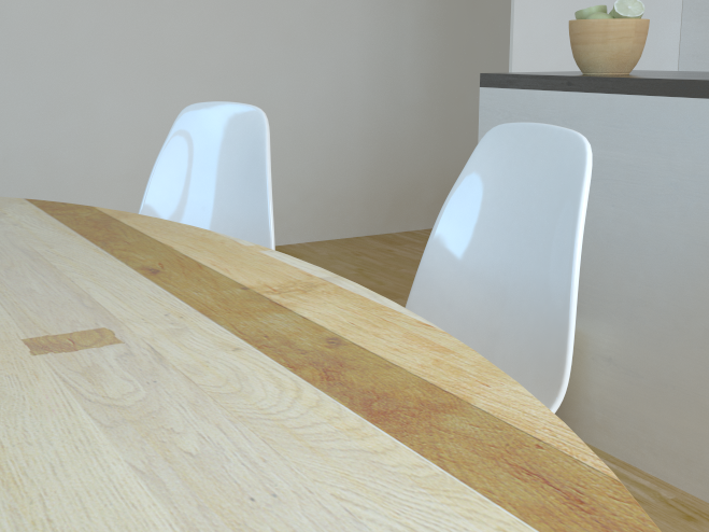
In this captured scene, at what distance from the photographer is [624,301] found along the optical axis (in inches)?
93.3

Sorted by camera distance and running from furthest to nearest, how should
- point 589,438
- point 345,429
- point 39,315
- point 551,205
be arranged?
point 589,438 > point 551,205 > point 39,315 > point 345,429

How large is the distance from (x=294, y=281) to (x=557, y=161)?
0.52m

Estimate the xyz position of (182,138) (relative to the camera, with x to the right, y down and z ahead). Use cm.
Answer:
(-41, -31, 227)

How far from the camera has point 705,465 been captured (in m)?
2.21

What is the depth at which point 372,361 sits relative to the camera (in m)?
0.92

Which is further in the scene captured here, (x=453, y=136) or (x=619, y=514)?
(x=453, y=136)

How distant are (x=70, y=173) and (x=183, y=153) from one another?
7.70 feet

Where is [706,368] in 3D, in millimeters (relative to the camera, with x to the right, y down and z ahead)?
(791, 231, 2180)

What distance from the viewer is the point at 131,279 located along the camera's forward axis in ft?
4.06

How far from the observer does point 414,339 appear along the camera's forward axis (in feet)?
3.23

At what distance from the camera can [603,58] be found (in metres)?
2.48

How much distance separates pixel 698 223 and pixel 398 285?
2137 millimetres

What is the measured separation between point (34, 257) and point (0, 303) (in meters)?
0.25

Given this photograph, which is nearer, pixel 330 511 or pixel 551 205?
pixel 330 511

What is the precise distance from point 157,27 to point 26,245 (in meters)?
3.26

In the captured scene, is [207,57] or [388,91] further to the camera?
[388,91]

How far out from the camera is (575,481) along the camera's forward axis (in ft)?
2.18

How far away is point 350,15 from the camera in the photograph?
5.00 metres

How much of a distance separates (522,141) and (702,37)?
3.07 metres

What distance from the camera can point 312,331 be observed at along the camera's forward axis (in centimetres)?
101

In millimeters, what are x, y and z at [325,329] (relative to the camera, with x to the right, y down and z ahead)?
(-31, 67, 1020)

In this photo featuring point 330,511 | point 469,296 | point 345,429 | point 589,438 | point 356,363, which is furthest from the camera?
point 589,438
